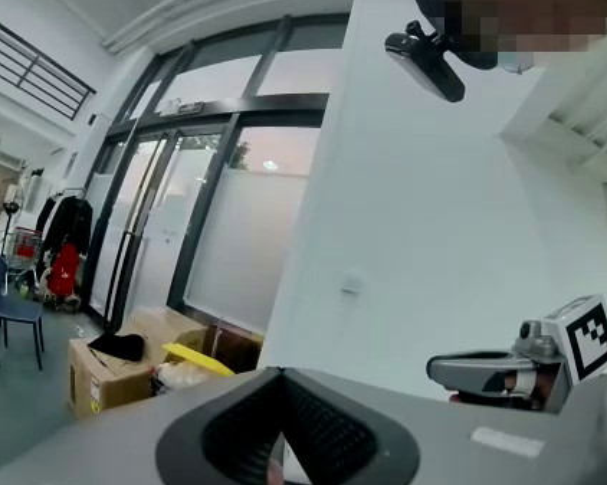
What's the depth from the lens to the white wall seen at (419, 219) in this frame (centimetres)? 111.3 cm.
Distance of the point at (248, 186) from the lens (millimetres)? 1745 mm.
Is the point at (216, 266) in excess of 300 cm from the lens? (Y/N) N.
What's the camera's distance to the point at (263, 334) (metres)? 1.442 m.
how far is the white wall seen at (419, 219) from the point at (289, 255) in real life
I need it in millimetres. 720 mm.
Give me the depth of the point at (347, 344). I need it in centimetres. 103.2 cm.
